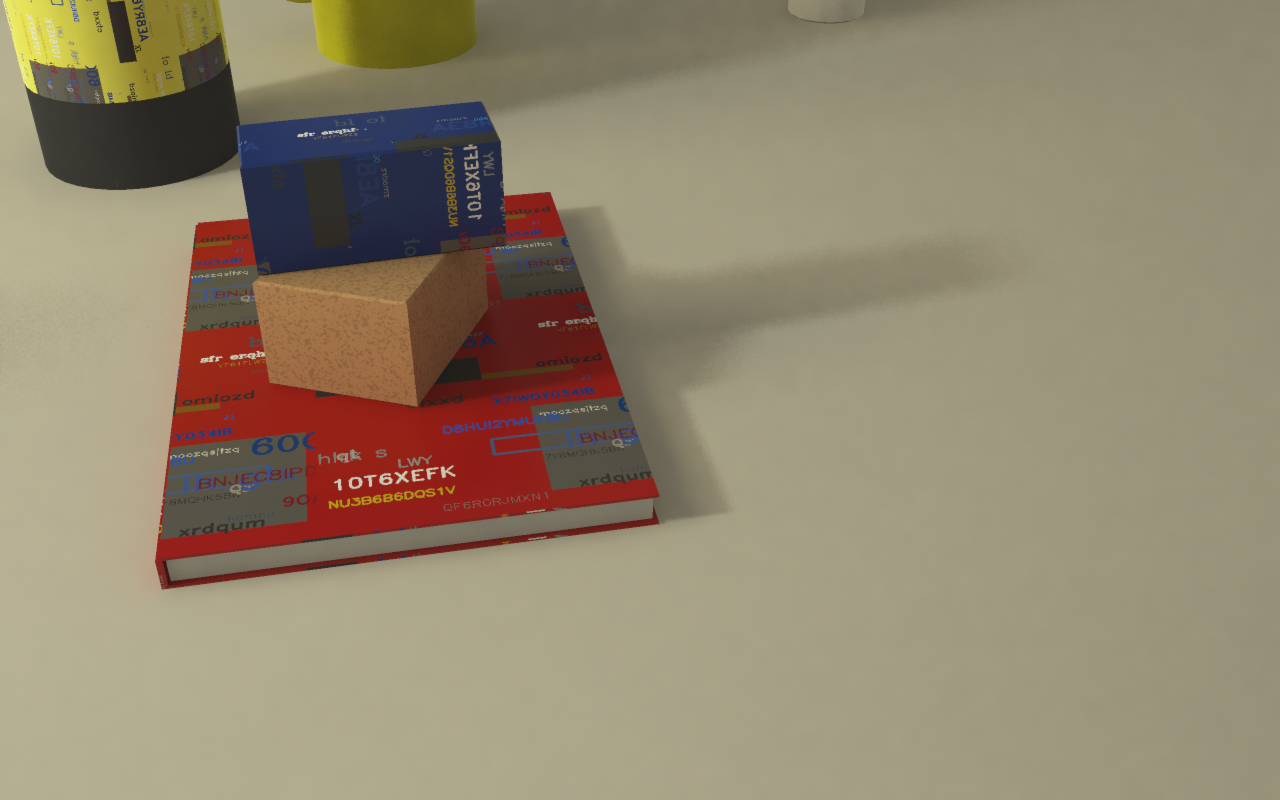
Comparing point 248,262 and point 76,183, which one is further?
point 76,183

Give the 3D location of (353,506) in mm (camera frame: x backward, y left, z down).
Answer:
(-405, 84, 31)

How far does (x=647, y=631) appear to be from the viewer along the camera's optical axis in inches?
14.91

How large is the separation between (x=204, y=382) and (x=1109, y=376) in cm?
31.1

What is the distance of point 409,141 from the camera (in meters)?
0.434

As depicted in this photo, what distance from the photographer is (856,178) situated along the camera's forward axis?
620 mm

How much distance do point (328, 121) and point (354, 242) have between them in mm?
41

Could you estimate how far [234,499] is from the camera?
40.8 cm

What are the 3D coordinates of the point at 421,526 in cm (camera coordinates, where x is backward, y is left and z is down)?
(-39.9, 6.3, 3.6)

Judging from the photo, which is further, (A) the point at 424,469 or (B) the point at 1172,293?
(B) the point at 1172,293

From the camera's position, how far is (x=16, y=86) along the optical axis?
0.708 metres

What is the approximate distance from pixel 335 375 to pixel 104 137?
22.1cm

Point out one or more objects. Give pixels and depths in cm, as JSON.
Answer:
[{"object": "book", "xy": [388, 467], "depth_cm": 42.1}]

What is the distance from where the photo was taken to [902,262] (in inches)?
21.83

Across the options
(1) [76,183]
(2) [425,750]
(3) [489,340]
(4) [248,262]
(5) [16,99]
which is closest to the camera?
(2) [425,750]

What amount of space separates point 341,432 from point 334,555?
5.0 centimetres

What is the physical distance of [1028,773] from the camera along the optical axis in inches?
13.30

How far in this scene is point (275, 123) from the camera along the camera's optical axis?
0.445m
